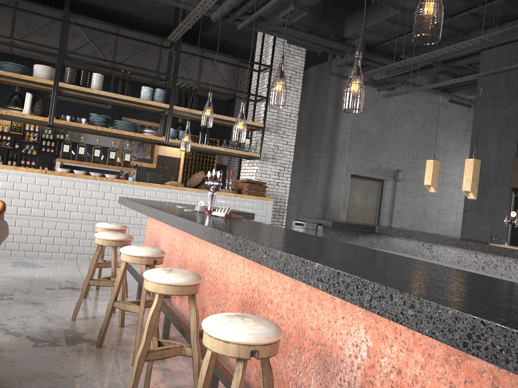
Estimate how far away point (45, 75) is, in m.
7.38
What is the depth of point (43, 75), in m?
7.38
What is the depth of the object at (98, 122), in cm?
779.1
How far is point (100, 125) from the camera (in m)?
7.76
